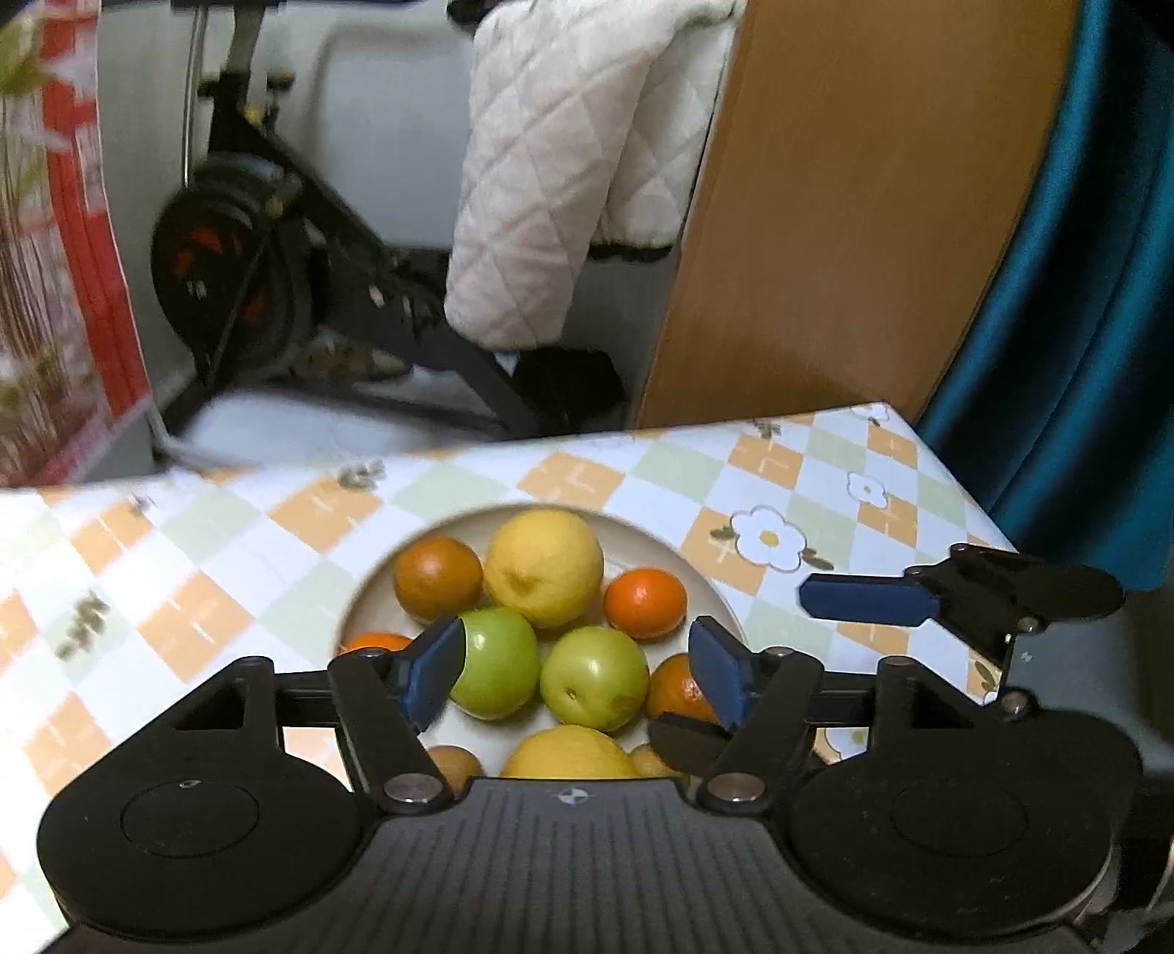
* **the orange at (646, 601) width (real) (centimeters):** 4.1
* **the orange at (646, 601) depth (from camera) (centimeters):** 26.0
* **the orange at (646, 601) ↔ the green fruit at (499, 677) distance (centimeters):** 8.4
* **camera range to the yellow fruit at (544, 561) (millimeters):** 234
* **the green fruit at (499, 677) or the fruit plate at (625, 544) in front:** green fruit
